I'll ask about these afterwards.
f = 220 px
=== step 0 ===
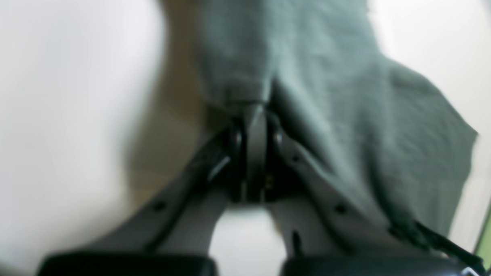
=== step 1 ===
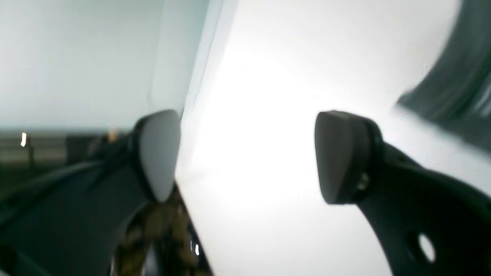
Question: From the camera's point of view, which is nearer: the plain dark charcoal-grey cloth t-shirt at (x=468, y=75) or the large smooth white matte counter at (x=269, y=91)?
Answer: The plain dark charcoal-grey cloth t-shirt.

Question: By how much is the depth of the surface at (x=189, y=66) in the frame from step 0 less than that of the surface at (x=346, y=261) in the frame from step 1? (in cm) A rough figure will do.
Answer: 9 centimeters.

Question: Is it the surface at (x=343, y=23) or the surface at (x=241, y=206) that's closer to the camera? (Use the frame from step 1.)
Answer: The surface at (x=343, y=23).

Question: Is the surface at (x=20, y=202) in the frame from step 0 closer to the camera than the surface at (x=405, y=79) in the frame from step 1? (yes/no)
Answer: Yes.

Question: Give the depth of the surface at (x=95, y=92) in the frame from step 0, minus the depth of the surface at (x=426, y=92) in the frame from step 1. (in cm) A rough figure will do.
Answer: -4 centimeters.

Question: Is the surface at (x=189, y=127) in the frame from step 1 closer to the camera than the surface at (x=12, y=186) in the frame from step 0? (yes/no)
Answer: No.

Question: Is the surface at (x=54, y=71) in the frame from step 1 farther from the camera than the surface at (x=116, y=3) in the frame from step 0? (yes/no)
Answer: Yes.

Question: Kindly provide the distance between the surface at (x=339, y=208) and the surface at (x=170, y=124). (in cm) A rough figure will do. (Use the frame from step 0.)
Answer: 12 centimeters.

